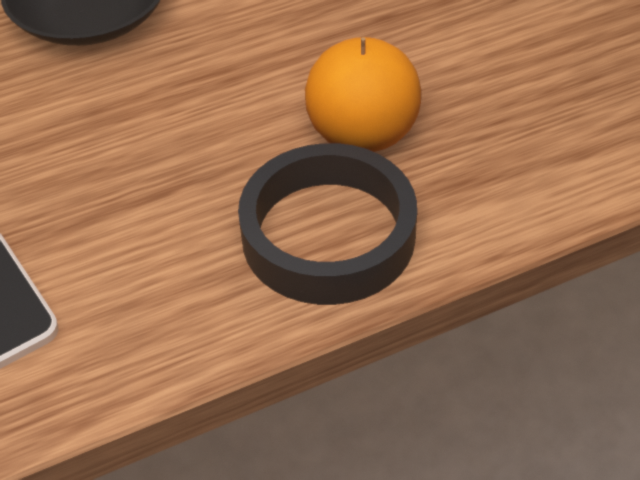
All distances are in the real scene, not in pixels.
The Euclidean distance from point (351, 385) to point (294, 171) measures 102 cm.
From point (471, 138) to point (586, 14) it is 14 cm.
The distance separating point (82, 36) and point (350, 96) is roughly 19 cm.
Checking point (351, 385) against point (301, 67), the one with less depth is point (301, 67).
